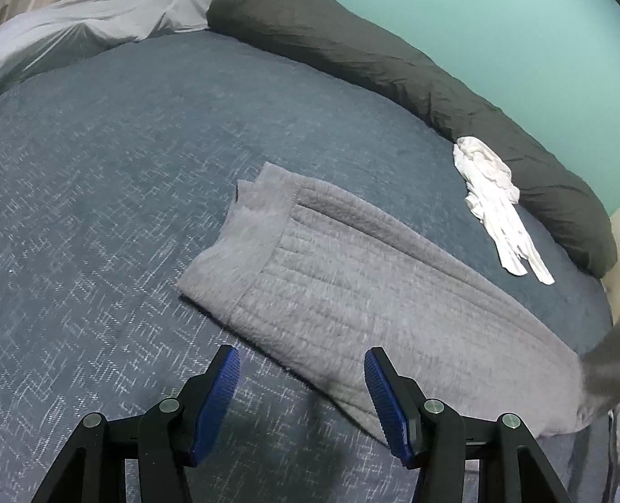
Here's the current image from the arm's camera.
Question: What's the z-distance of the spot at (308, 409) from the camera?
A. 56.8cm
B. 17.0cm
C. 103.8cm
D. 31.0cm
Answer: B.

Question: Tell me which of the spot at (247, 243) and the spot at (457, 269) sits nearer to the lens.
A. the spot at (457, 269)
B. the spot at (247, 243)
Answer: B.

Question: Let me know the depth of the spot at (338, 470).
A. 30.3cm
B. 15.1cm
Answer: B.

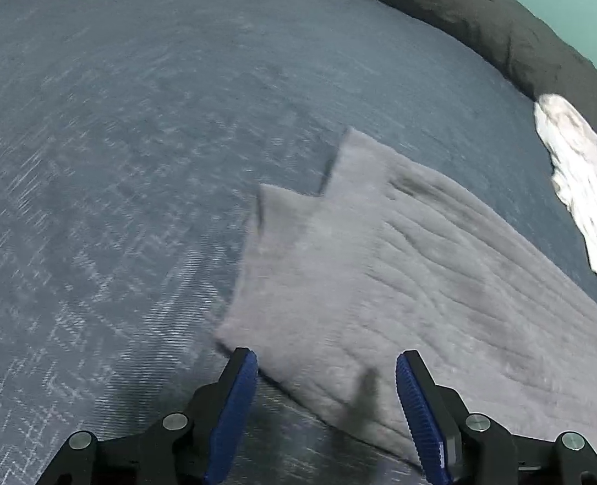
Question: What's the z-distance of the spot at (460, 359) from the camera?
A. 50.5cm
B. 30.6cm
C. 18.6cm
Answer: C.

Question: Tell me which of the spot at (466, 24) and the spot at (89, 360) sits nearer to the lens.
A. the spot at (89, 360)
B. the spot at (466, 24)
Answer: A.

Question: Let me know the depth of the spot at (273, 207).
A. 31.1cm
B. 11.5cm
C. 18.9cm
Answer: C.

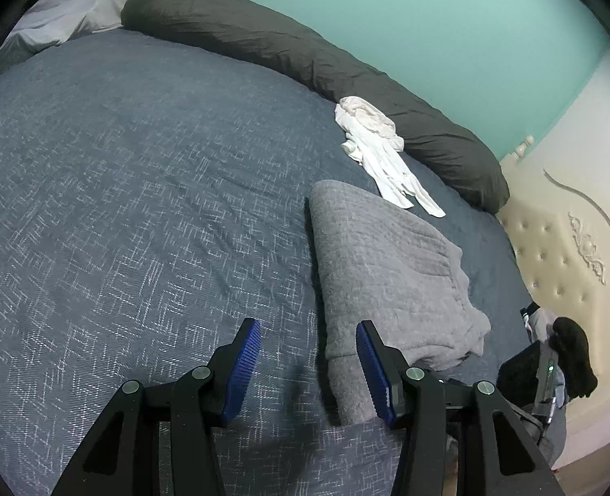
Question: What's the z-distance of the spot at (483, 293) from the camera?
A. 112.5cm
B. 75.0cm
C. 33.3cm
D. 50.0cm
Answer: D.

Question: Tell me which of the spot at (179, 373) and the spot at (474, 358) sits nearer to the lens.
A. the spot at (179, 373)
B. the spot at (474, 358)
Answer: A.

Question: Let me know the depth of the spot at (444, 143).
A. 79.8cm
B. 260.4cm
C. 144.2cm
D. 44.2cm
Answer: A.

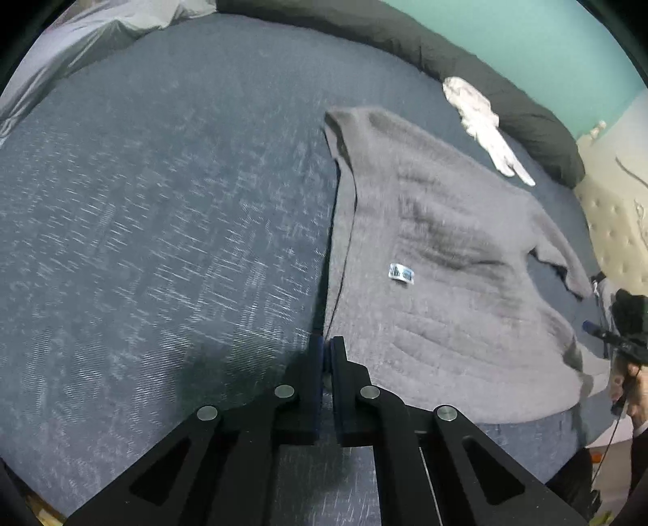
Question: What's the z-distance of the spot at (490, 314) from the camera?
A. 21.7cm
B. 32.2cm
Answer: A.

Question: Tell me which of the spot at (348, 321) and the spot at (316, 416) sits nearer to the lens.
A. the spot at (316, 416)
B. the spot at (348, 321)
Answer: A.

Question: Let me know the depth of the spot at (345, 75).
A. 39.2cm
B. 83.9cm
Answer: A.

